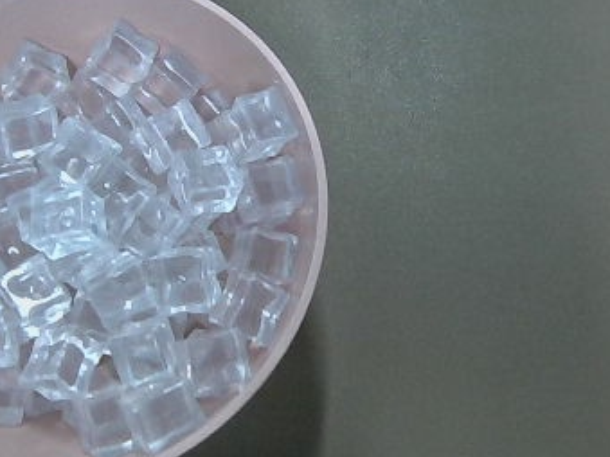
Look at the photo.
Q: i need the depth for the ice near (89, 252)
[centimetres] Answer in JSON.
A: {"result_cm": 33.9}
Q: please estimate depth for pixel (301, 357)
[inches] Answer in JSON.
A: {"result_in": 15.2}
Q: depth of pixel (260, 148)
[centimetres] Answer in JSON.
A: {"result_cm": 33.4}
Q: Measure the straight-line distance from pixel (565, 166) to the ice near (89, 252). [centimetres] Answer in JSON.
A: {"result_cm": 22.6}
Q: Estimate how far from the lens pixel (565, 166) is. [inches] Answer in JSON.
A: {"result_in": 15.7}
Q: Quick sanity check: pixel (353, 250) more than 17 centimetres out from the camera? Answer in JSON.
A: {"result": true}
